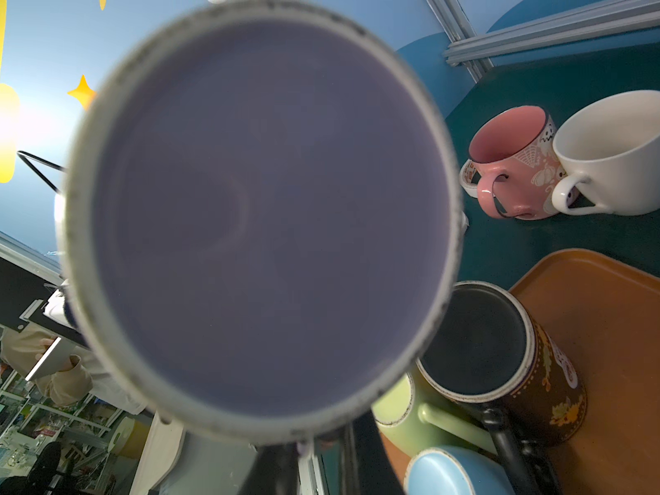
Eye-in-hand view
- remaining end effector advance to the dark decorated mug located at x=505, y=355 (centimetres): 9
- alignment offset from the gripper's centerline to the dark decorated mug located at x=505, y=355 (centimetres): right: 16 and down: 9
